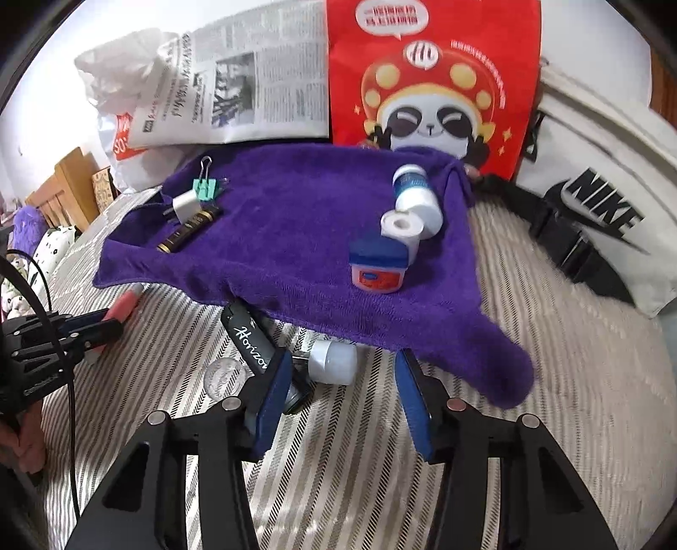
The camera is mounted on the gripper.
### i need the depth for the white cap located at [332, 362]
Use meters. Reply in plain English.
Measured from the camera, the white cap located at [332, 362] is 0.123 m away.

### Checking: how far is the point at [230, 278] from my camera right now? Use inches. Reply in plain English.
Along the camera's viewing axis, the point at [230, 278] is 5.7 in out.

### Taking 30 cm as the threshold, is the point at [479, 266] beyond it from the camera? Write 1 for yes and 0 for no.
0

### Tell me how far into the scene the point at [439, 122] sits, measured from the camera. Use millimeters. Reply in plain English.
From the viewpoint of this photo, the point at [439, 122] is 224 mm away.

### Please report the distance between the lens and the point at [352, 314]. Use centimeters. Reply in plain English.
The point at [352, 314] has a depth from the camera of 13.1 cm.

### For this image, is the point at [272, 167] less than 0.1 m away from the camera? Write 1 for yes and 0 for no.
0

